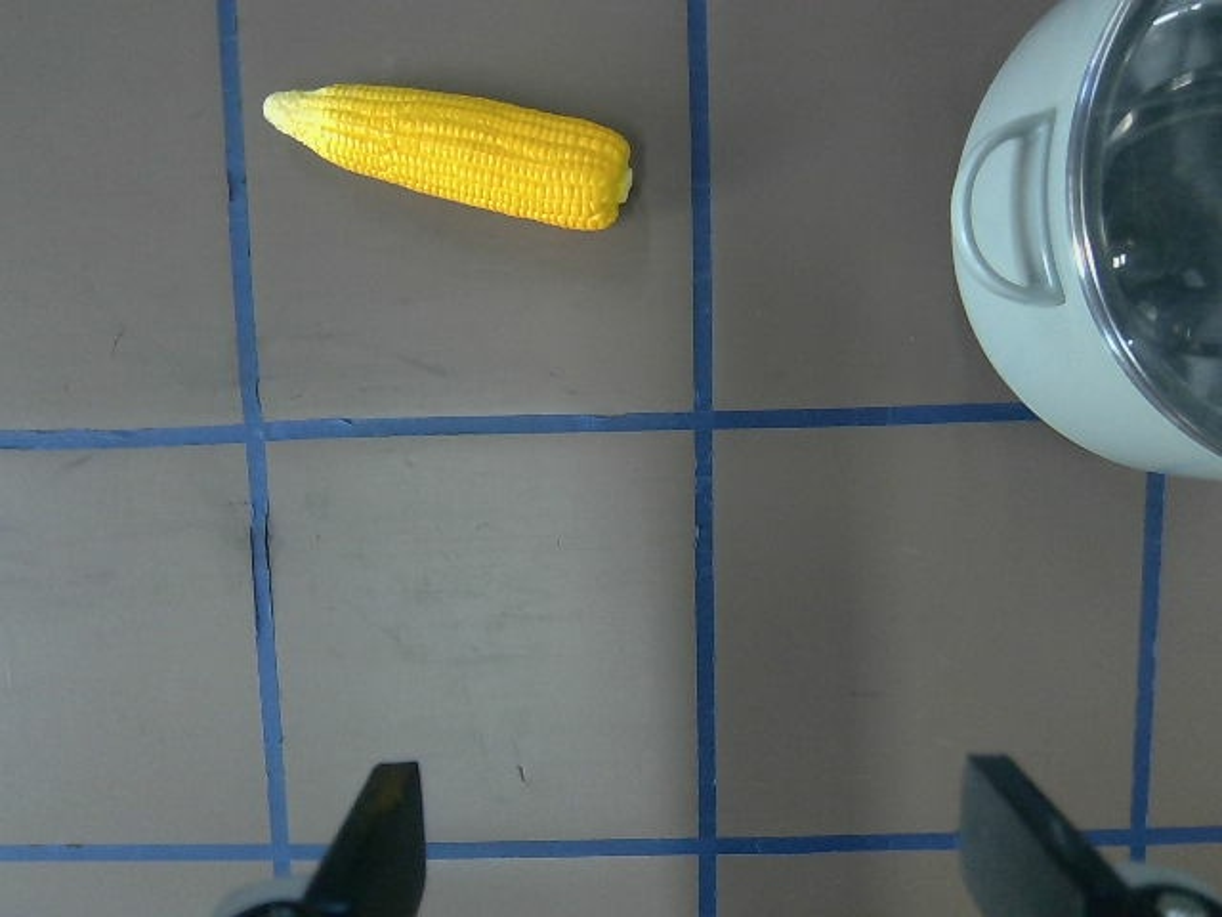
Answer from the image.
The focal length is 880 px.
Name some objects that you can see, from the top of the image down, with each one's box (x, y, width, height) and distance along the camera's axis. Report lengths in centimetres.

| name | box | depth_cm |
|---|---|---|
| white pot | [951, 0, 271, 480] | 34.0 |
| yellow corn cob | [263, 84, 369, 145] | 40.8 |

